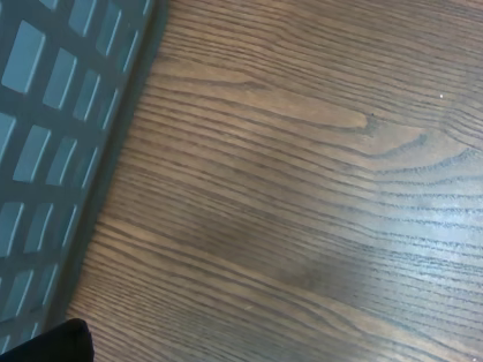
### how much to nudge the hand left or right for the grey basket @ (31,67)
10.2 centimetres left

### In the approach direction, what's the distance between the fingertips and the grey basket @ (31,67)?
approximately 9.1 centimetres

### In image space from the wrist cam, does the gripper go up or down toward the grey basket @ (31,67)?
up

